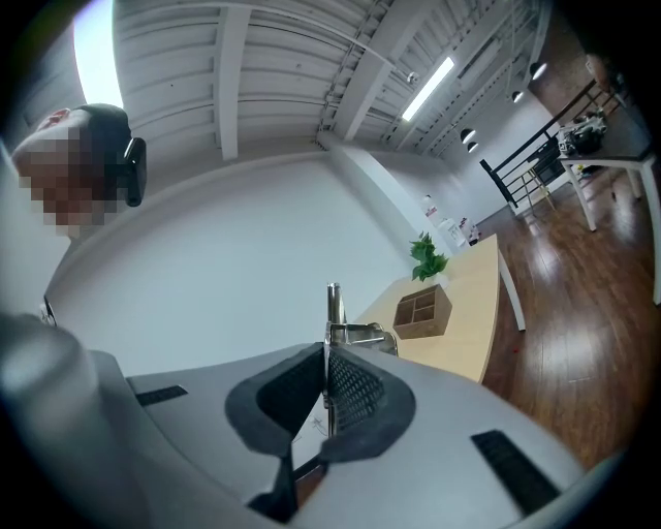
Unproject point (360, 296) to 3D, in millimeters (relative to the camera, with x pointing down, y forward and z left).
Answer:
(249, 1308, -260)

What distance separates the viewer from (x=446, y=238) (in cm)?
187.6

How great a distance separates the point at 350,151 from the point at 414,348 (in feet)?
7.031

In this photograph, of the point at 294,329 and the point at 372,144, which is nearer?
the point at 294,329

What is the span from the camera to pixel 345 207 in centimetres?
159.2

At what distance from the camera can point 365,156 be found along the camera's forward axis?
1770mm

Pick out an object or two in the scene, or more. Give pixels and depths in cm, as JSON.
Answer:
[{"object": "brown wooden compartment box", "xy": [420, 310], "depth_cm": 56.6}, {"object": "green leafy plant", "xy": [429, 256], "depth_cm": 69.0}, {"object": "pale wooden table", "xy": [470, 310], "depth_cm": 45.5}]

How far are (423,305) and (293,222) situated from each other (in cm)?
114.7

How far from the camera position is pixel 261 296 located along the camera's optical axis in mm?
1029

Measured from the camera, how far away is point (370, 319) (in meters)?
1.027

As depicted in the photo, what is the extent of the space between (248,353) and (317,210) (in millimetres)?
1310

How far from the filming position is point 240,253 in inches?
41.79

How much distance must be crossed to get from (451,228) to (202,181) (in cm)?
305.3

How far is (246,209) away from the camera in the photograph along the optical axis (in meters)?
1.188

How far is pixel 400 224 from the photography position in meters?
1.637

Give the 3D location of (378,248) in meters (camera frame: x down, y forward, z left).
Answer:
(-0.193, 1.580, -0.500)

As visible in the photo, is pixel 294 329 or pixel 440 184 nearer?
pixel 294 329

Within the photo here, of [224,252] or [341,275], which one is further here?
[341,275]
